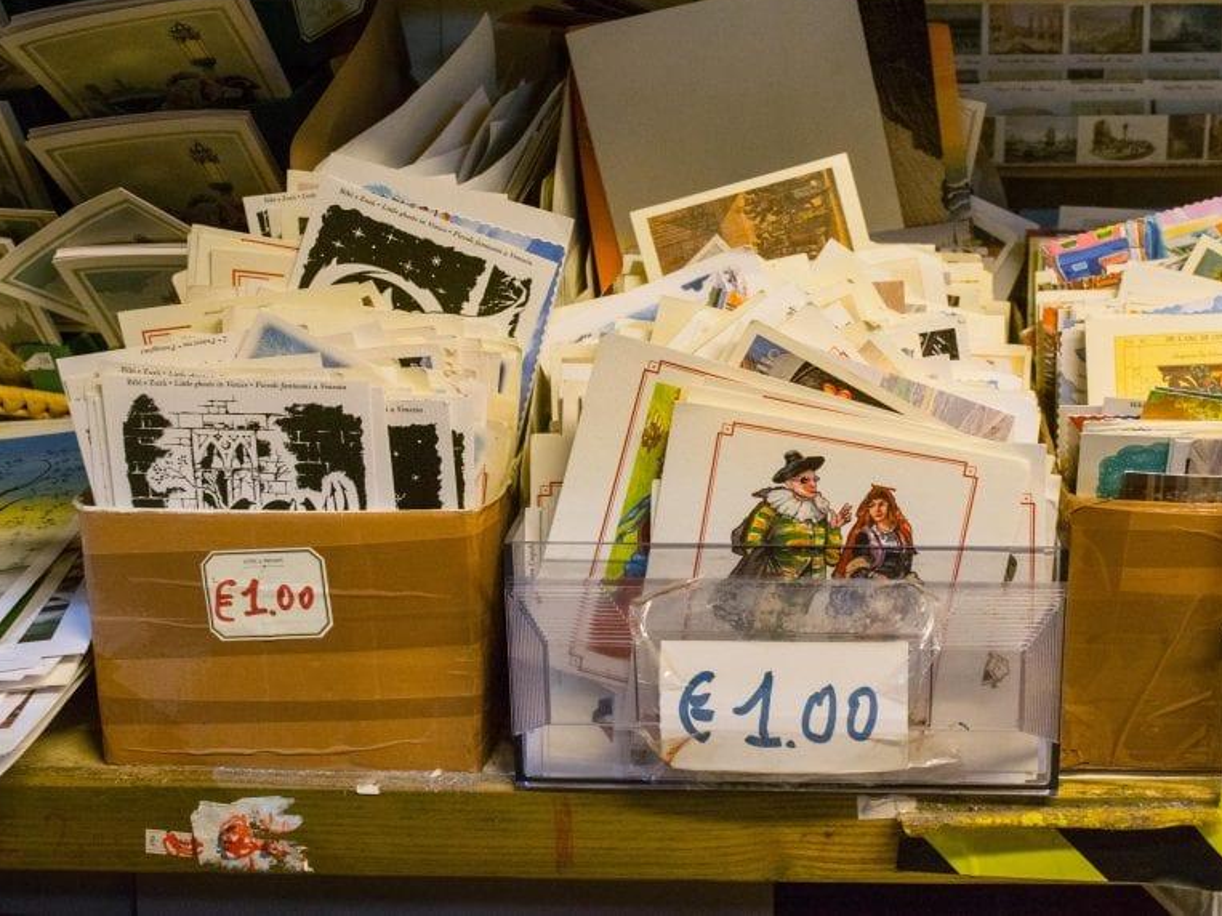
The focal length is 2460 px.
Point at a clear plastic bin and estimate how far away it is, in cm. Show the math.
Position in the image: (787, 671)
Edges: (511, 671), (1057, 678)
Span in pixels = sqrt((1057 - 511)**2 + (678 - 671)**2) = 546 px
True span ~ 25.1 cm
Distance = focal length * true span / span in pixels = 2460 * 25.1 / 546 = 113.1 cm
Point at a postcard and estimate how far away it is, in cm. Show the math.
Position in the image: (825, 502)
Edges: (660, 492), (1016, 508)
Span in pixels = sqrt((1016 - 660)**2 + (508 - 492)**2) = 356 px
True span ~ 16.3 cm
Distance = focal length * true span / span in pixels = 2460 * 16.3 / 356 = 112.6 cm
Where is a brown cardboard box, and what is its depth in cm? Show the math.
Position in the image: (313, 679)
Edges: (93, 633), (494, 642)
Span in pixels = sqrt((494 - 93)**2 + (642 - 633)**2) = 401 px
True span ~ 18.7 cm
Distance = focal length * true span / span in pixels = 2460 * 18.7 / 401 = 114.7 cm
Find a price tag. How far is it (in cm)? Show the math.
Position in the image: (782, 705)
Edges: (660, 705), (904, 708)
Span in pixels = sqrt((904 - 660)**2 + (708 - 705)**2) = 244 px
True span ~ 11.1 cm
Distance = focal length * true span / span in pixels = 2460 * 11.1 / 244 = 111.9 cm
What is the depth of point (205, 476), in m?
1.128
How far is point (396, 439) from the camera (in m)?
1.124
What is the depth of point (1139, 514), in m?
1.130
